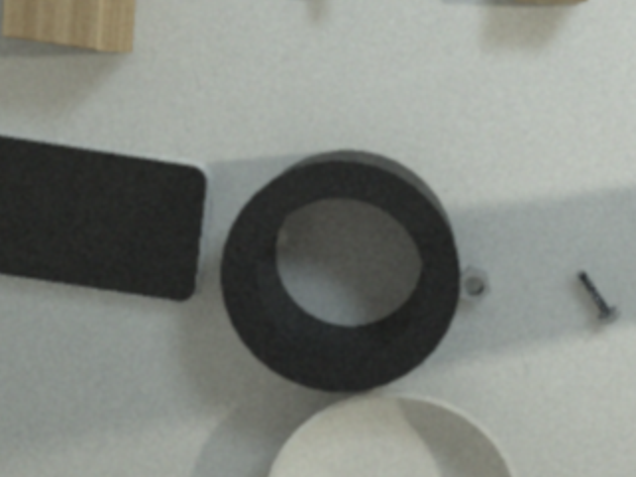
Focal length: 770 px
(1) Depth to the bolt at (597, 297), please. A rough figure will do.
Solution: About 383 millimetres
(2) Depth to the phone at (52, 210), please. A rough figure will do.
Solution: About 408 millimetres
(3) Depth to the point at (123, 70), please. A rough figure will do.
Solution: About 396 millimetres
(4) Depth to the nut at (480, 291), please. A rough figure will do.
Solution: About 392 millimetres
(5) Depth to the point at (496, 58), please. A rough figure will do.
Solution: About 372 millimetres
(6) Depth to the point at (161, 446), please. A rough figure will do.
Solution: About 438 millimetres
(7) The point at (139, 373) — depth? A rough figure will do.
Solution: About 430 millimetres
